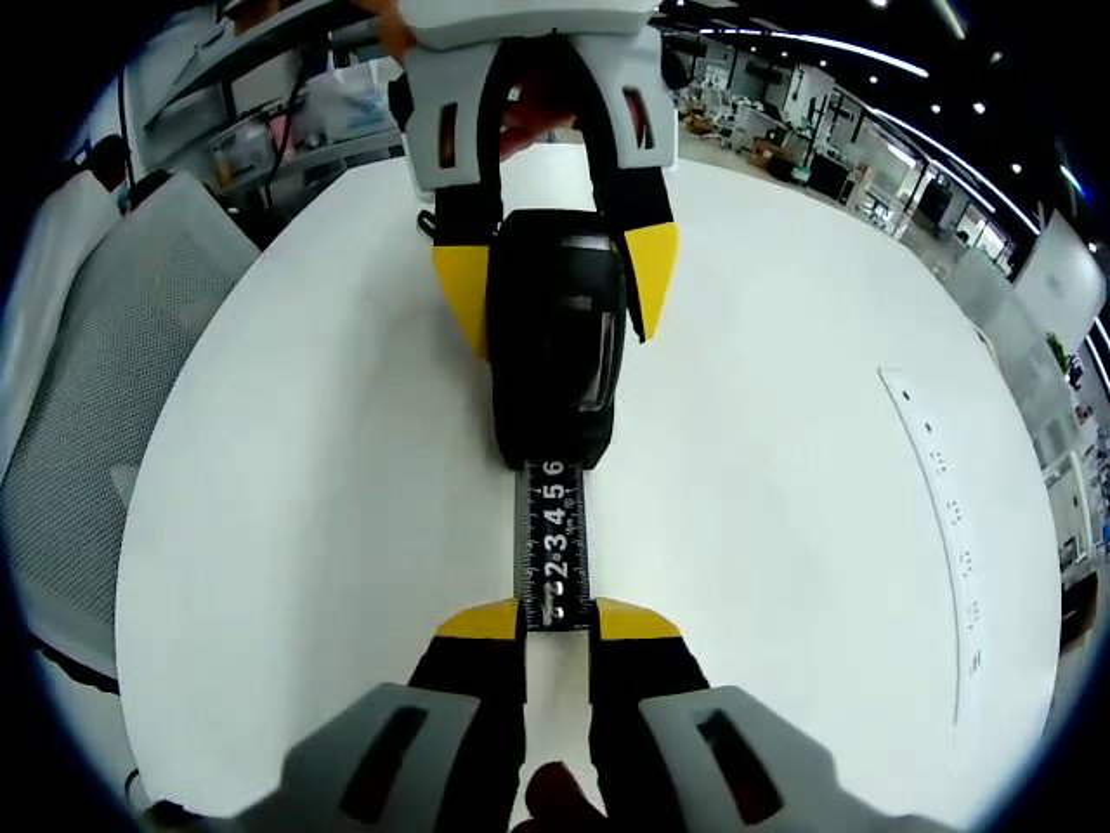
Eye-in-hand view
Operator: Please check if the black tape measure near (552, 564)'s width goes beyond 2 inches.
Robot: No.
